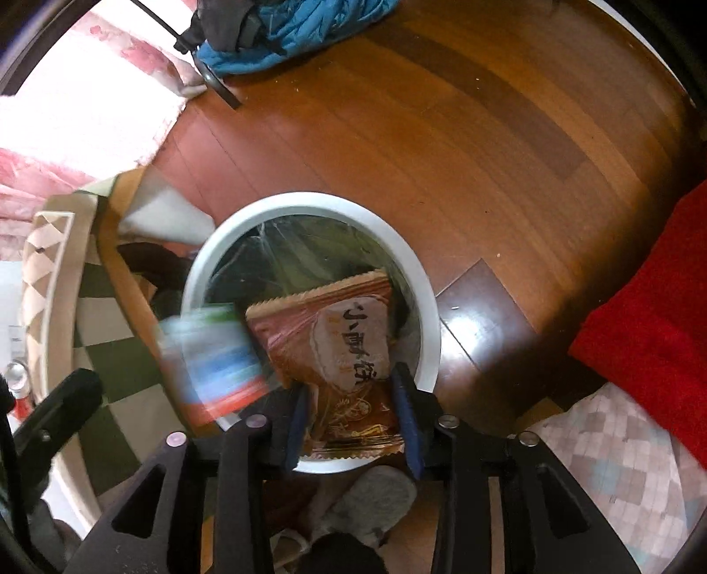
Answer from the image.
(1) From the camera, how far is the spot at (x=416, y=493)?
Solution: 41.6 centimeters, roughly.
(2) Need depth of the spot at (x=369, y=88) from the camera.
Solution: The camera is 46.8 centimeters from the spot at (x=369, y=88).
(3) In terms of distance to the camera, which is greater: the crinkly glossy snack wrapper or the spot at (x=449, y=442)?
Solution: The farther one is the crinkly glossy snack wrapper.
